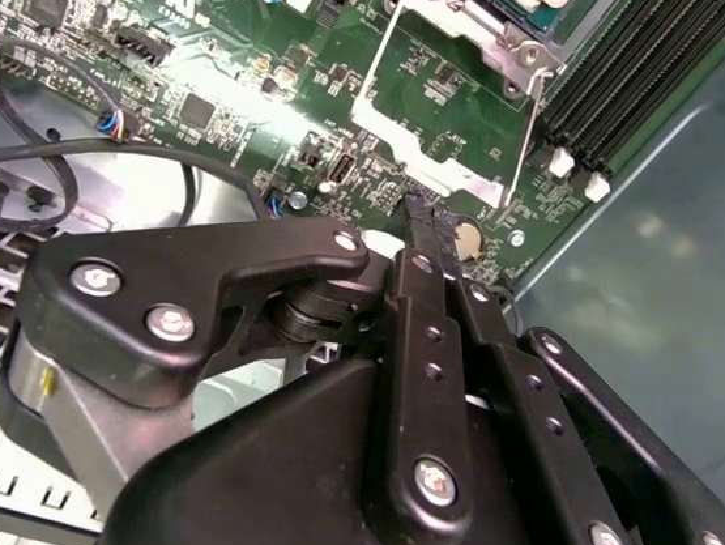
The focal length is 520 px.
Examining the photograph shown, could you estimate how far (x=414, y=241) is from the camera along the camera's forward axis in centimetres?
14.0

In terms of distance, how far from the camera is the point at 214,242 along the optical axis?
0.305 feet

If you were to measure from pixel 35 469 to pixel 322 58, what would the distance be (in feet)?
0.611

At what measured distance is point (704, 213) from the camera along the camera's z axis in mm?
176

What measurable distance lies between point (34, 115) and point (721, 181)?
26.5 centimetres

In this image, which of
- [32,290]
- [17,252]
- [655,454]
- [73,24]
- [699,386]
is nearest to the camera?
[32,290]

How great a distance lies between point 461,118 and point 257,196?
87mm

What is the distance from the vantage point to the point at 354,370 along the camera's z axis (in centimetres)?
8.6

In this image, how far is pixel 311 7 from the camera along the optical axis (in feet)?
0.554

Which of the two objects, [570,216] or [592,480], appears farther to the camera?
[570,216]

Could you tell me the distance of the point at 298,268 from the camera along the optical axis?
0.101 meters

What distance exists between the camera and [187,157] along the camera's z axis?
204mm

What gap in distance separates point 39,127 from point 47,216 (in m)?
0.042

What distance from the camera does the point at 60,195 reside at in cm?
23.8

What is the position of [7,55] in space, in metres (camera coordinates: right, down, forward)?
(-0.130, -0.079, 0.190)

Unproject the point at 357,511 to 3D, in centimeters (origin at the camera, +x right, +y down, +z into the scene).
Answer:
(-0.1, 2.9, 6.2)

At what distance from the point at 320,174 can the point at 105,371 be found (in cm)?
16.0

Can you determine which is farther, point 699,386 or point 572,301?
point 572,301

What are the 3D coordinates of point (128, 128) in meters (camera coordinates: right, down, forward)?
(-0.092, -0.057, 0.206)

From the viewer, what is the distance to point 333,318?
11.2 cm

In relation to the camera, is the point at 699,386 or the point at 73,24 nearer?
the point at 699,386

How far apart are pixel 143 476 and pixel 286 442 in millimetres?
18

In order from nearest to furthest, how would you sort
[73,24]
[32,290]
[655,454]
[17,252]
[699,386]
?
[32,290] → [655,454] → [699,386] → [73,24] → [17,252]
